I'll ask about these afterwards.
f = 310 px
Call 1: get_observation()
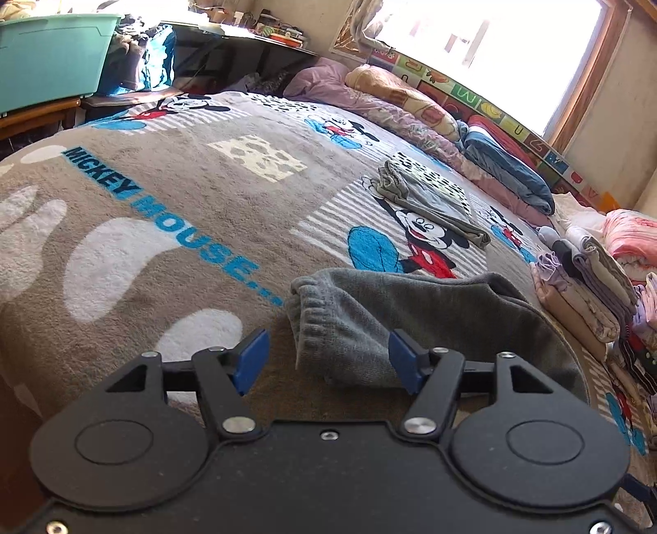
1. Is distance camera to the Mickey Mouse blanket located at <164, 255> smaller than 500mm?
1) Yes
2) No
1)
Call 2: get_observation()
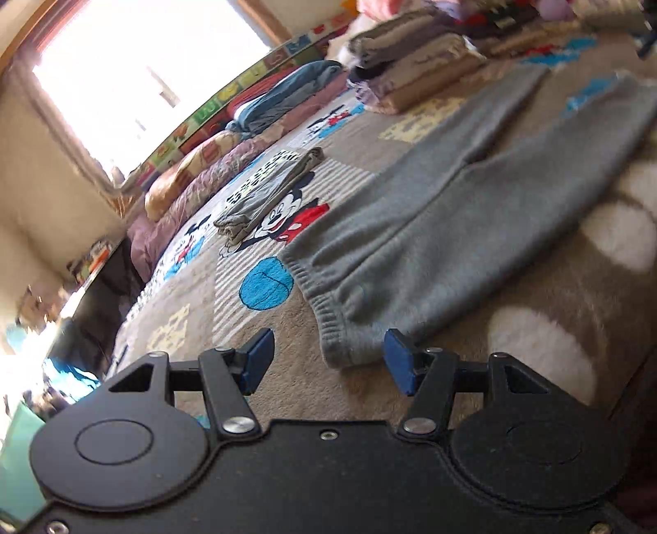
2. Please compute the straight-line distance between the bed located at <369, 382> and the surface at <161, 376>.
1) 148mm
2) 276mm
1)
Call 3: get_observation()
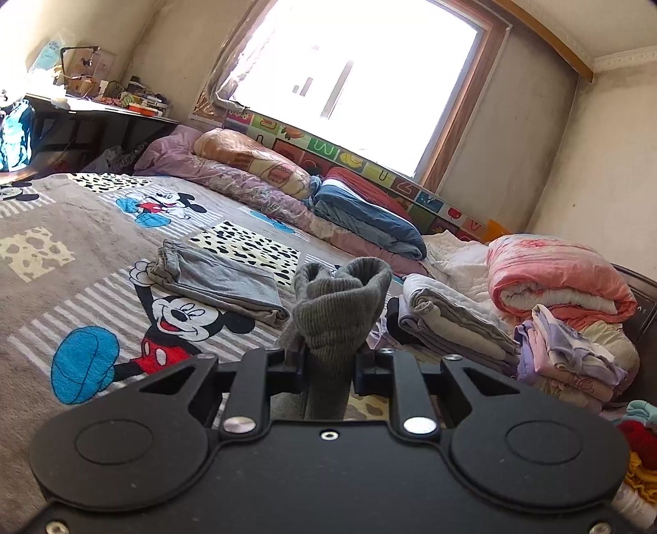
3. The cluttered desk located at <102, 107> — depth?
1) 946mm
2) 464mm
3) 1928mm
1)
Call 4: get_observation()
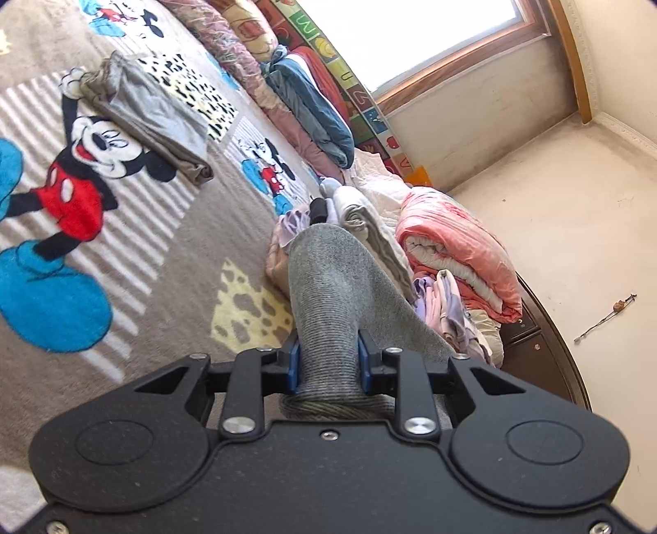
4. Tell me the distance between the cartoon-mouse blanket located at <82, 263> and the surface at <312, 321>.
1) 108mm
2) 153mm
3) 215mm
3)
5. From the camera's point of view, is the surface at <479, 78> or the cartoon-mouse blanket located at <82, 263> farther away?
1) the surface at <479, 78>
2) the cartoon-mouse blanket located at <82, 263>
1)
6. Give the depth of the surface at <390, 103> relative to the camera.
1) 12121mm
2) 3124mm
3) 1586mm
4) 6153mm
3)
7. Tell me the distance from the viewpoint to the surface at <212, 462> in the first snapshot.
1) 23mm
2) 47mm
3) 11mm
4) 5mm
2)
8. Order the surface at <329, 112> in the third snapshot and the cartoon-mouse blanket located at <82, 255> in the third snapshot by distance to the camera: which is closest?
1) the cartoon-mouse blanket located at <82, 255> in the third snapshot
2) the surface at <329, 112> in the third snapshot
1)
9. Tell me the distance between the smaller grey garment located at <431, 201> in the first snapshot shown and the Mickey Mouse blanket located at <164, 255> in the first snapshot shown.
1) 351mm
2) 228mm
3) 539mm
3)
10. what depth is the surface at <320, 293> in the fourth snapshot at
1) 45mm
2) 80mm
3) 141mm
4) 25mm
3)
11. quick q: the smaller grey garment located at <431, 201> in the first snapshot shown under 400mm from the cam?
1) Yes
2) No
2)
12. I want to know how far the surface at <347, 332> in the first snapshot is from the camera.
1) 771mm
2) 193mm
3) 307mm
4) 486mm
2)
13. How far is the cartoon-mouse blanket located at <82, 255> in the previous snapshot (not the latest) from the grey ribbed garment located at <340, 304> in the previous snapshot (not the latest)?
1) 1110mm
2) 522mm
2)
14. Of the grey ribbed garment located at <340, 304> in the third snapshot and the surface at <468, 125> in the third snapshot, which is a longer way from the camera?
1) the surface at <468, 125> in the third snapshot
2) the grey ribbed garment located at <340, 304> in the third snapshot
1)
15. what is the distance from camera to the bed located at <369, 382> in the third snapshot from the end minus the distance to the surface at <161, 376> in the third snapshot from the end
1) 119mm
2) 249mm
1)
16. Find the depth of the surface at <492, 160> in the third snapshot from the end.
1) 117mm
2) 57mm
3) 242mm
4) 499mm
3)
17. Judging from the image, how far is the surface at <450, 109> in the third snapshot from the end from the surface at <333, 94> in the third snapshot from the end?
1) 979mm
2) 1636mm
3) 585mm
1)
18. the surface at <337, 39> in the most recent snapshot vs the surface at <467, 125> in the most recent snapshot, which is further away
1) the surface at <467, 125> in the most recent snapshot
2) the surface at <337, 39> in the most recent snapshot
1)
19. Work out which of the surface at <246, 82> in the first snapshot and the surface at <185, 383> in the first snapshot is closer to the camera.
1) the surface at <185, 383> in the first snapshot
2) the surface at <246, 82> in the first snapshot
1)
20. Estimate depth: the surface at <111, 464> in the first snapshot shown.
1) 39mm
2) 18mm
1)
